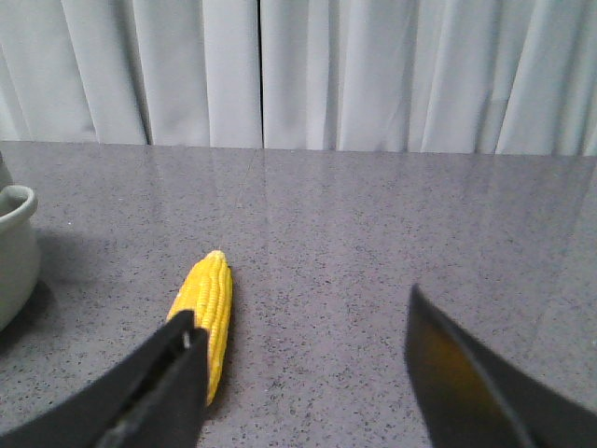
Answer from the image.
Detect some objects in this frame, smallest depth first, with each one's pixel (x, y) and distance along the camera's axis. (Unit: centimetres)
1. yellow corn cob: [206, 291]; 38.3 cm
2. white curtain: [512, 77]; 71.1 cm

